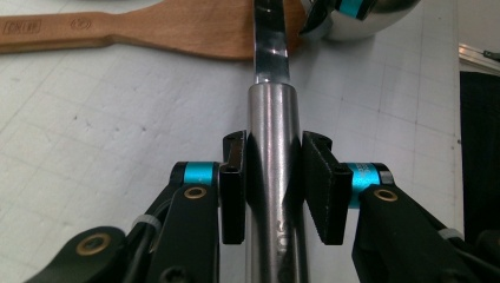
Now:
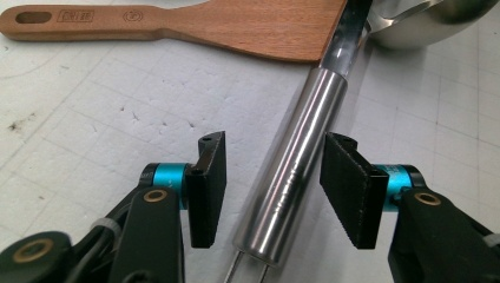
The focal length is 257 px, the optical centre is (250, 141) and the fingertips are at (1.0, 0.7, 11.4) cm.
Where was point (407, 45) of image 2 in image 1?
[352, 37]
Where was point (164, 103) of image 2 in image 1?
[116, 109]
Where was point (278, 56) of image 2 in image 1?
[226, 55]
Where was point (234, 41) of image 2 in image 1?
[182, 43]
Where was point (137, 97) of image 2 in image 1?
[90, 105]
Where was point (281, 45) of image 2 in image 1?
[228, 44]
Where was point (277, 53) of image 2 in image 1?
[225, 53]
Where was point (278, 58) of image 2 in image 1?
[226, 57]
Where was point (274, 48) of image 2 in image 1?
[221, 48]
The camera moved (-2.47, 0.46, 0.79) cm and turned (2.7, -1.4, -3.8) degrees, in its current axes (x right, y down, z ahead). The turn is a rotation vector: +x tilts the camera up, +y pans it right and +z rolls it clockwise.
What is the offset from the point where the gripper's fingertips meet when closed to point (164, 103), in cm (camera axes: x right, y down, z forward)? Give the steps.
Match in image 1: (116, 109)
Lens distortion: small
With the camera's turn undone = (116, 109) rotated by (-2.7, 1.4, 3.8) degrees = (127, 113)
Shift in x = 127 − 164 = -37 px
Pixels from centre = 127 − 250 = -123 px
Depth = (focal length × move right − pixels from centre × move ahead) / shift = (257 × (-2.47) − (-123) × 0.79) / (-37) = (-634.79 − (-97.17)) / (-37) = -537.62 / (-37) = 14.5 cm
Right of the camera = (x − centre x) × depth / focal length = (164 − 250) × 14.5 / 257 = -4.9 cm
Down from the camera = (y − centre y) × depth / focal length = (103 − 141) × 14.5 / 257 = -2.1 cm
Offset = (right, down, depth) − fingertips = (-4.9, -2.1, 14.5) − (1.0, 0.7, 11.4) = (-5.9, -2.8, 3.1) cm
Between the fingers? no
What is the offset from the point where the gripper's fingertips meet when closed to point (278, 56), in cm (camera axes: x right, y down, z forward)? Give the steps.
Match in image 1: (226, 55)
Lens distortion: small
With the camera's turn undone = (226, 55) rotated by (-2.7, 1.4, 3.8) degrees = (238, 67)
Shift in x = 238 − 278 = -40 px
Pixels from centre = 238 − 250 = -12 px
Depth = (focal length × move right − pixels from centre × move ahead) / shift = (257 × (-2.47) − (-12) × 0.79) / (-40) = (-634.79 − (-9.48)) / (-40) = -625.31 / (-40) = 15.6 cm
Right of the camera = (x − centre x) × depth / focal length = (278 − 250) × 15.6 / 257 = 1.7 cm
Down from the camera = (y − centre y) × depth / focal length = (56 − 141) × 15.6 / 257 = -5.2 cm
Offset = (right, down, depth) − fingertips = (1.7, -5.2, 15.6) − (1.0, 0.7, 11.4) = (0.7, -5.9, 4.2) cm
Between the fingers? no
